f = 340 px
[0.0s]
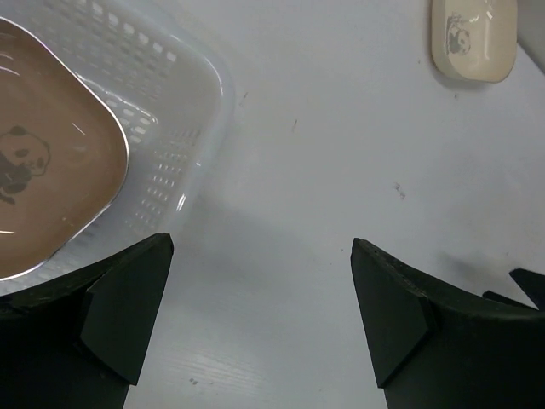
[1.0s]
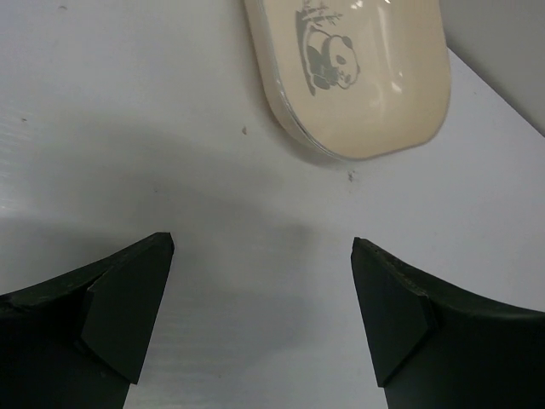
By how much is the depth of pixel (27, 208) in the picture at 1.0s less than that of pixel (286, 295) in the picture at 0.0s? 257 mm
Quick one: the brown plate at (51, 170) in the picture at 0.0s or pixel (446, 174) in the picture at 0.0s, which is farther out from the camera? pixel (446, 174) in the picture at 0.0s
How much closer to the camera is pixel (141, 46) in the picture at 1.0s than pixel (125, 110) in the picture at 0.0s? 150 mm
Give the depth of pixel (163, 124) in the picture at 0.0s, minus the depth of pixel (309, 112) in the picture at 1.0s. 111 mm
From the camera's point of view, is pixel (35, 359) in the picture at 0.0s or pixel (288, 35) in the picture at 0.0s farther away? pixel (288, 35) in the picture at 0.0s
